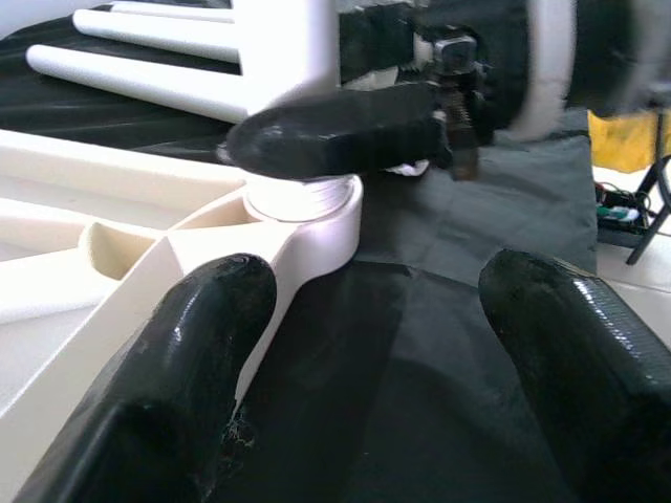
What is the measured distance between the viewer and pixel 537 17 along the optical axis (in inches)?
4.63

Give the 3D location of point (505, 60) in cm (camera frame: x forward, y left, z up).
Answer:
(12.2, -4.8, 5.5)

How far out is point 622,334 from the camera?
62 millimetres

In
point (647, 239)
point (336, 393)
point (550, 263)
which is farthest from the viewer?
point (647, 239)

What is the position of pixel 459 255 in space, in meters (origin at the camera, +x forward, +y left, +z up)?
(0.218, -0.062, -0.003)

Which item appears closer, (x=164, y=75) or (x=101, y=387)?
(x=101, y=387)

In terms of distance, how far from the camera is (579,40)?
12.1 centimetres

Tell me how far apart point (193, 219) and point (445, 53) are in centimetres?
11.6

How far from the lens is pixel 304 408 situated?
16.1 cm

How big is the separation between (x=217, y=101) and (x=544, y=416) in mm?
264

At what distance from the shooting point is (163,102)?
0.316 meters

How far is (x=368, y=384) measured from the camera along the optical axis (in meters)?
0.168

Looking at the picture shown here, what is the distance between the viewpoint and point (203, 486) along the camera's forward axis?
0.214 feet

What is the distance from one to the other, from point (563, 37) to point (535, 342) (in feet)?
0.303

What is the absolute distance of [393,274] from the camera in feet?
0.698

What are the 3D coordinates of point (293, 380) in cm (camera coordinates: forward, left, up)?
(17.0, 1.8, -5.2)

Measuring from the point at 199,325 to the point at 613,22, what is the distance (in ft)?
0.445

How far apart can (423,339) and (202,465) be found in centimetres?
13.1

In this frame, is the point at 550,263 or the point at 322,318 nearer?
the point at 550,263

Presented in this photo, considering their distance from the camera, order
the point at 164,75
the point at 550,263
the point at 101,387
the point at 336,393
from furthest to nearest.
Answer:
the point at 164,75 > the point at 336,393 > the point at 550,263 > the point at 101,387

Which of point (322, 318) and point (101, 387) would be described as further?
point (322, 318)

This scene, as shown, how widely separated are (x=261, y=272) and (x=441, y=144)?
70 mm

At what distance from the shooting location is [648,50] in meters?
0.121
